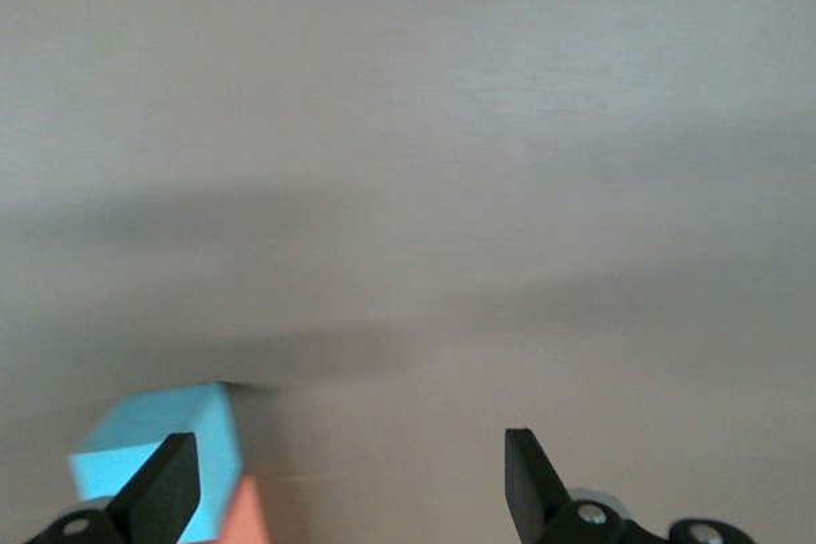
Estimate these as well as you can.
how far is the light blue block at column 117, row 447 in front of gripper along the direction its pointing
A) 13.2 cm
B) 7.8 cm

B

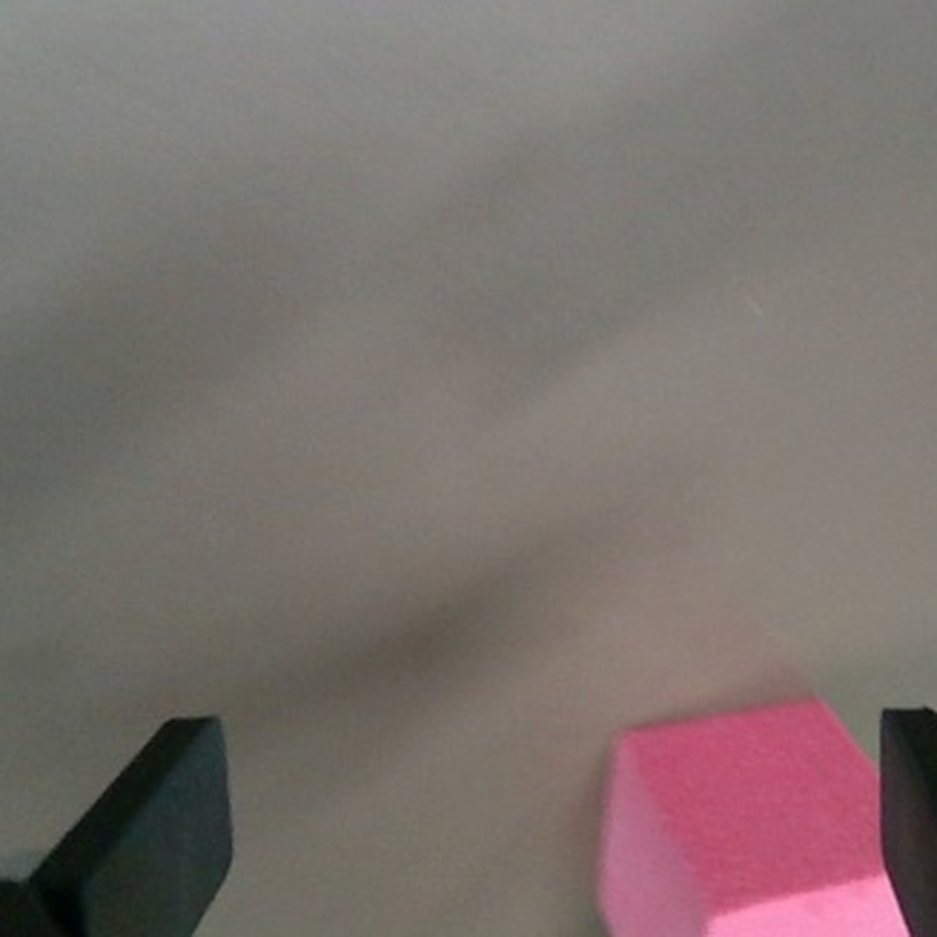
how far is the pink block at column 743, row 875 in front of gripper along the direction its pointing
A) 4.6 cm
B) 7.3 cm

B

